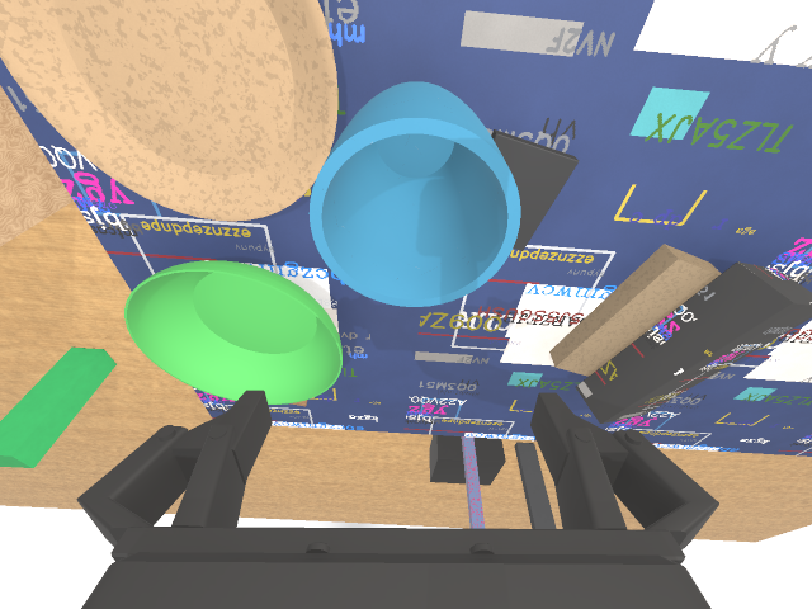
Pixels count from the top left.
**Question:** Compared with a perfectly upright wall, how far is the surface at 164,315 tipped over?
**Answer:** around 41 deg

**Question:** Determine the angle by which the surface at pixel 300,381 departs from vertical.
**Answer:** around 33 deg

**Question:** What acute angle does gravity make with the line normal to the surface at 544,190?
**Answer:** around 0 deg

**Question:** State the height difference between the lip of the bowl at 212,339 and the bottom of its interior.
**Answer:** around 4.0 cm

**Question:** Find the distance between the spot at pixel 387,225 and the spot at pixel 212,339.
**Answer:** around 24.0 cm

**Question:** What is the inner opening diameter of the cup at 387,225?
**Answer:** around 6.6 cm

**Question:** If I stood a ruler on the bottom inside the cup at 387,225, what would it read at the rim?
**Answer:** around 10.3 cm

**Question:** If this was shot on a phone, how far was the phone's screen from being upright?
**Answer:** around 47 deg

